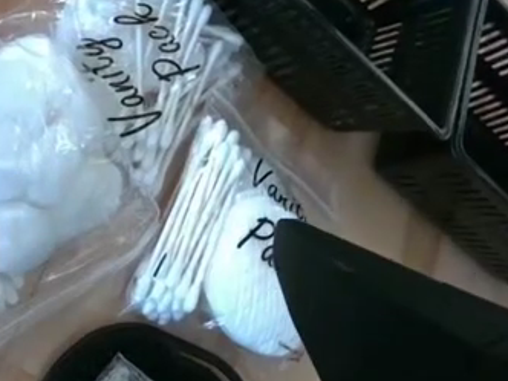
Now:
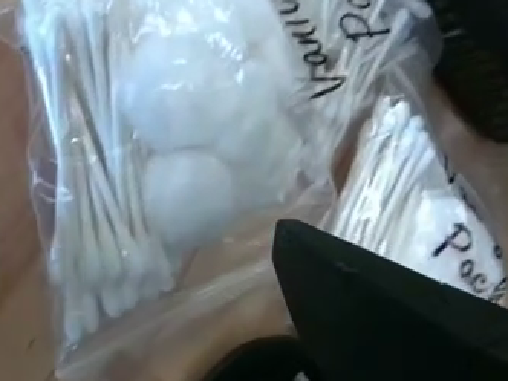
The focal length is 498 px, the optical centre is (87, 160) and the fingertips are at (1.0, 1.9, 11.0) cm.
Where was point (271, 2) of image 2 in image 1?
[79, 68]
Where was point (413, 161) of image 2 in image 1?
[227, 170]
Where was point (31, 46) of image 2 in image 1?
out of view
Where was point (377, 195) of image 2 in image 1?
[196, 202]
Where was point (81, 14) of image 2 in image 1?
out of view
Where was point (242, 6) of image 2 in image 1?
[43, 83]
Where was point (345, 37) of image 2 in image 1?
[158, 79]
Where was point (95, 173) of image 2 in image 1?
out of view
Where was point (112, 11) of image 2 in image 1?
out of view
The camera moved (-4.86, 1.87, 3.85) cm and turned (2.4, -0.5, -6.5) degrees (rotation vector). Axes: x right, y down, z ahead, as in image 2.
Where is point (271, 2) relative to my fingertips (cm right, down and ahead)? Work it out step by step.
Same point in image 1: (79, 68)
Lens distortion: small
Corrected for the turn = (79, 68) rotated by (-2.4, 0.5, 6.5) degrees = (93, 89)
Parallax in x = 93 - 271 = -178 px
Pixels from centre = 93 - 87 = 6 px
Depth = (focal length × move right - pixels from centre × move ahead) / parallax = (498 × (-4.86) - 6 × 3.85) / (-178) = (-2420.28 - 23.1) / (-178) = -2443.38 / (-178) = 13.7 cm
Right of the camera = (x - centre x) × depth / focal length = (271 - 87) × 13.7 / 498 = 5.1 cm
Down from the camera = (y - centre y) × depth / focal length = (2 - 160) × 13.7 / 498 = -4.3 cm
Offset = (right, down, depth) - fingertips = (5.1, -4.3, 13.7) - (1.0, 1.9, 11.0) = (4.1, -6.2, 2.7) cm
Between the fingers? no
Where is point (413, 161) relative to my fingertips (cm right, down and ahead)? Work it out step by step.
Same point in image 1: (227, 170)
Lens distortion: small
Corrected for the turn = (227, 170) rotated by (-2.4, 0.5, 6.5) degrees = (229, 207)
Parallax in x = 229 - 413 = -184 px
Pixels from centre = 229 - 87 = 142 px
Depth = (focal length × move right - pixels from centre × move ahead) / parallax = (498 × (-4.86) - 142 × 3.85) / (-184) = (-2420.28 - 546.7) / (-184) = -2966.98 / (-184) = 16.1 cm
Right of the camera ≈ 10.7 cm
Down from the camera ≈ 0.0 cm
Offset = (right, down, depth) - fingertips = (10.7, 0.0, 16.1) - (1.0, 1.9, 11.0) = (9.7, -1.9, 5.1) cm
Between the fingers? no
